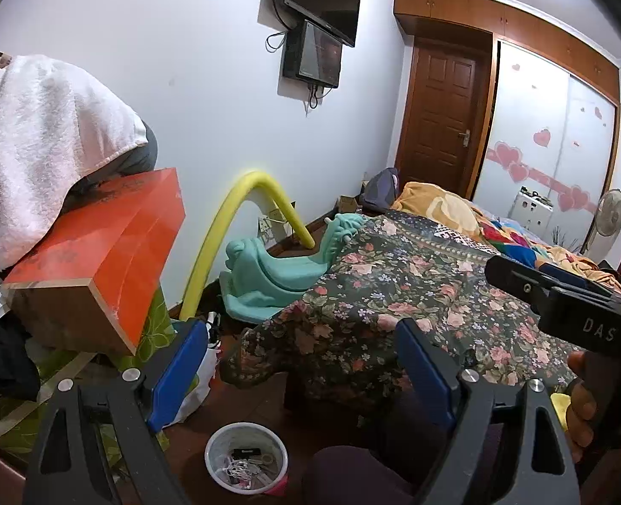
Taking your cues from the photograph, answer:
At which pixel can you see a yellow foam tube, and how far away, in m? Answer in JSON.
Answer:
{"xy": [217, 223], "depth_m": 0.948}

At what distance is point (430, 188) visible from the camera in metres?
0.970

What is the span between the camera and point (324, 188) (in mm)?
1738

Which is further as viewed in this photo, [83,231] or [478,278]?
[478,278]

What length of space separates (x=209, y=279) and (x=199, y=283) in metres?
0.090

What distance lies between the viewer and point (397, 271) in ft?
1.948

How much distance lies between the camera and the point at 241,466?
1.642 ft

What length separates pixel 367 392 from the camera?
455 millimetres

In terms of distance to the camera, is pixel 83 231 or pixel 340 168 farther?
pixel 340 168

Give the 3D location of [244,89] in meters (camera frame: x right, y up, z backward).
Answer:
(-0.242, 0.610, -0.813)

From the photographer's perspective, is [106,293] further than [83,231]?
No

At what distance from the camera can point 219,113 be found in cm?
77.6

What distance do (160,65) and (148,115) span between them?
157 mm

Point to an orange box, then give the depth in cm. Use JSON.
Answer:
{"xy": [101, 253], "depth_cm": 16.4}

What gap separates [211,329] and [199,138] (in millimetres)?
692

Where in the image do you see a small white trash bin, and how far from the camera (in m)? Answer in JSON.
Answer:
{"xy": [246, 458], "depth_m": 0.538}

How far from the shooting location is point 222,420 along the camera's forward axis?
652 mm

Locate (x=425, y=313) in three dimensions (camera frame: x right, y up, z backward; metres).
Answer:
(0.223, -0.118, -0.461)

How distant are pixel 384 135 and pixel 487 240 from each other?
2.082 metres

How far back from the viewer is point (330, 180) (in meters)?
1.777
